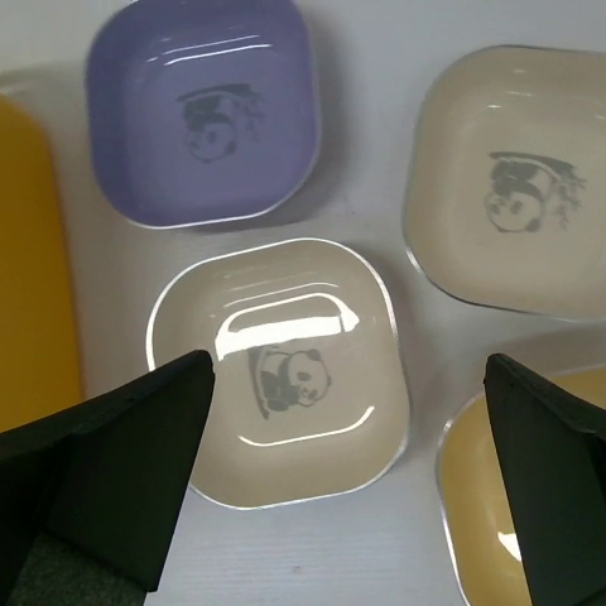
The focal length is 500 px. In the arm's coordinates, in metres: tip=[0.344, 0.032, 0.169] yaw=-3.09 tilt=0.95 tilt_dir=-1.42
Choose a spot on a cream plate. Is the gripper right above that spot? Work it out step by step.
Cream plate: pixel (547, 201)
Going straight down, the gripper lands at: (394, 348)
Offset right in the image ~ 0.092 m
Offset up in the image ~ 0.087 m
Image right, in the arm's axes = (cos(yaw), sin(yaw)) = (cos(-3.09), sin(-3.09)) = (-0.999, -0.052)
Image up, in the arm's axes = (-sin(yaw), cos(yaw)) = (0.052, -0.999)
Move = offset right * image right + offset up * image up = 0.092 * (-0.999, -0.052) + 0.087 * (0.052, -0.999) = (-0.087, -0.092) m
Goal = tip + move = (0.344, 0.032) + (-0.087, -0.092) = (0.257, -0.060) m
Length of the move = sqrt((-0.087)**2 + (-0.092)**2) = 0.127 m
Lined up (within 0.02 m)? 0.127 >= 0.02, so no
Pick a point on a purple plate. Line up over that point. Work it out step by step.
Purple plate: pixel (201, 85)
Going straight down, the gripper lands at: (394, 348)
Offset right in the image ~ -0.125 m
Offset up in the image ~ 0.172 m
Image right, in the arm's axes = (cos(yaw), sin(yaw)) = (cos(-3.09), sin(-3.09)) = (-0.999, -0.052)
Image up, in the arm's axes = (-sin(yaw), cos(yaw)) = (0.052, -0.999)
Move = offset right * image right + offset up * image up = -0.125 * (-0.999, -0.052) + 0.172 * (0.052, -0.999) = (0.134, -0.165) m
Goal = tip + move = (0.344, 0.032) + (0.134, -0.165) = (0.478, -0.133) m
Length of the move = sqrt(0.134**2 + (-0.165)**2) = 0.213 m
Already lined up (within 0.02 m)? 0.213 >= 0.02, so no
